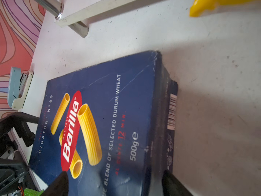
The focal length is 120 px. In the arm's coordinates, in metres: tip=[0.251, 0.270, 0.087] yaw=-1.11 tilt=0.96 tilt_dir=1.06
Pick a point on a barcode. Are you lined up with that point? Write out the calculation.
Barcode: at (171, 112)
Where the gripper would land if lowered vertically: (111, 177)
Gap right in the picture ≈ 0.038 m
Gap up in the picture ≈ 0.052 m
Picture right, in the arm's axes = (cos(yaw), sin(yaw)) = (cos(-1.11), sin(-1.11)) = (0.445, -0.896)
Picture up, in the arm's axes = (-sin(yaw), cos(yaw)) = (0.896, 0.445)
Move = gap right × picture right + gap up × picture up = 0.038 × (0.445, -0.896) + 0.052 × (0.896, 0.445) = (0.064, -0.011) m
Goal = tip + move = (0.251, 0.270) + (0.064, -0.011) = (0.315, 0.259) m
Distance to move = √(0.064² + (-0.011)²) = 0.065 m
Lined up (within 0.02 m)? 0.065 ≥ 0.02, so no
